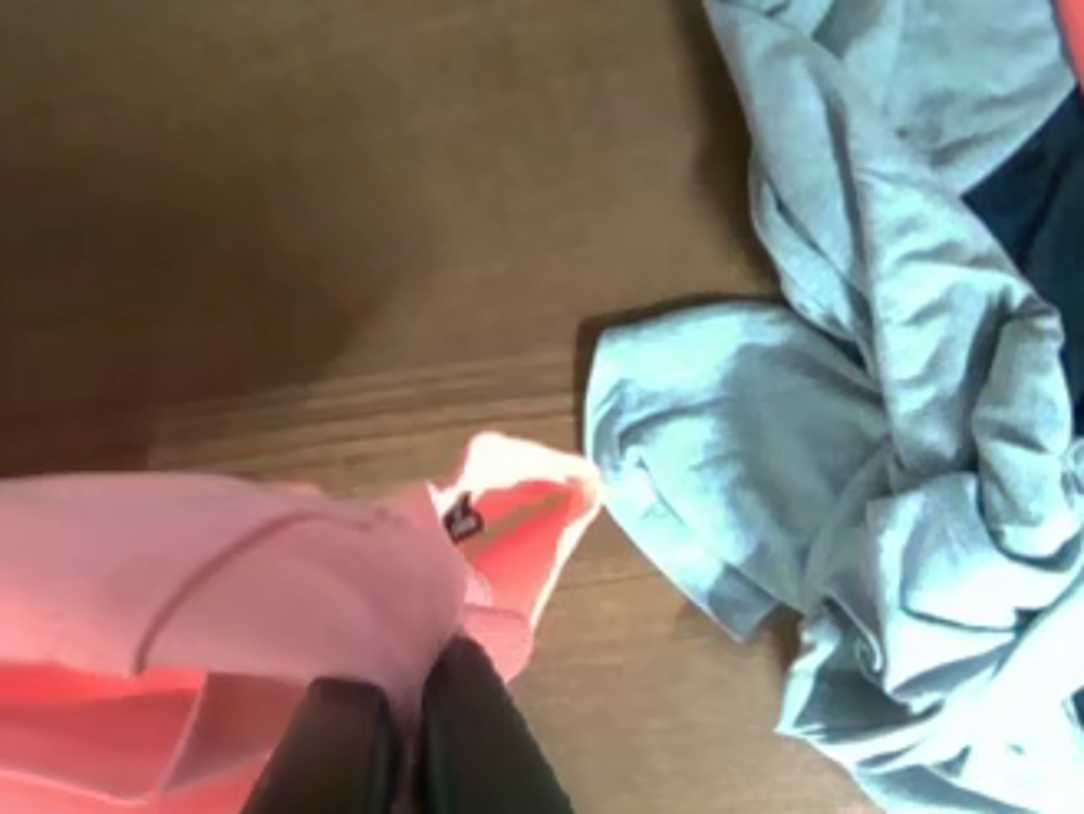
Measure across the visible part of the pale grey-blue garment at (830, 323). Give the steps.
Real size ~ 15.9 cm
Endpoints: (599, 356), (1033, 296)
Apparent size = sqrt((1033 - 599)**2 + (356 - 296)**2) = 438 px
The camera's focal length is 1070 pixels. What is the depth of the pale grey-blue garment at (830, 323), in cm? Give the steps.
Distance = focal length * real size / apparent size = 1070 * 15.9 / 438 = 38.8 cm
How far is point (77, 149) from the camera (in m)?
0.510
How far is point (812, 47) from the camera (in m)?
0.399
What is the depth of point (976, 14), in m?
0.419
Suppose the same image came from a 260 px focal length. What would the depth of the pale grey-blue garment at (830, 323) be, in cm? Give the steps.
Distance = focal length * real size / apparent size = 260 * 15.9 / 438 = 9.4 cm
